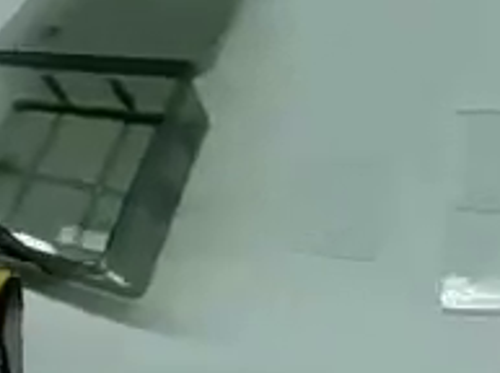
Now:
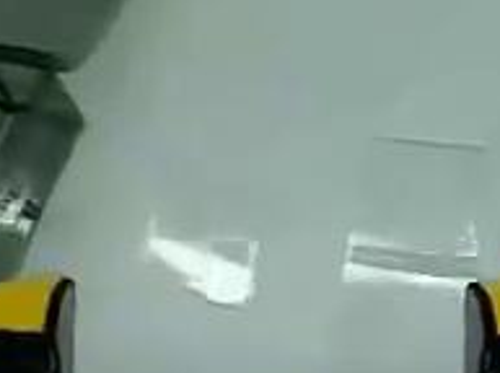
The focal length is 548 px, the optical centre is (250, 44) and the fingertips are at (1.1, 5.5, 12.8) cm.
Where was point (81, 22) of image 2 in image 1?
[198, 40]
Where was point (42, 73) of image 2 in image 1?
[175, 81]
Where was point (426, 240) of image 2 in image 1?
out of view
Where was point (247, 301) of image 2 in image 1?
[368, 263]
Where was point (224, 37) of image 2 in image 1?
[321, 49]
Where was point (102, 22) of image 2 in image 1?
[219, 39]
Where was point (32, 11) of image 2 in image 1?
[147, 31]
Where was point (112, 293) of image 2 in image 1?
[249, 269]
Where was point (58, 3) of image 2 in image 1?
[170, 27]
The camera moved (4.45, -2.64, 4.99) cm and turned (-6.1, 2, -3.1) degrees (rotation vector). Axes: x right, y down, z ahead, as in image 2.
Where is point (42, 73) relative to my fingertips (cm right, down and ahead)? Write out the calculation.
Match in image 1: (175, 81)
Lens distortion: too large to triangulate
Depth by eye: about 22.3 cm
Right of the camera: about -8.9 cm
Down from the camera: about 1.3 cm
Offset = (right, down, depth) - fingertips = (-8.9, 1.3, 22.3) - (1.1, 5.5, 12.8) = (-10.0, -4.2, 9.5) cm
Between the fingers? no
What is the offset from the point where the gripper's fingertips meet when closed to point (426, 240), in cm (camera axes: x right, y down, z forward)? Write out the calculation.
Match in image 1: out of view, so can't triangulate
Depth by eye: about 19.3 cm
Right of the camera: about 6.8 cm
Down from the camera: about 7.5 cm
Offset = (right, down, depth) - fingertips = (6.8, 7.5, 19.3) - (1.1, 5.5, 12.8) = (5.7, 2.0, 6.5) cm
Between the fingers? no
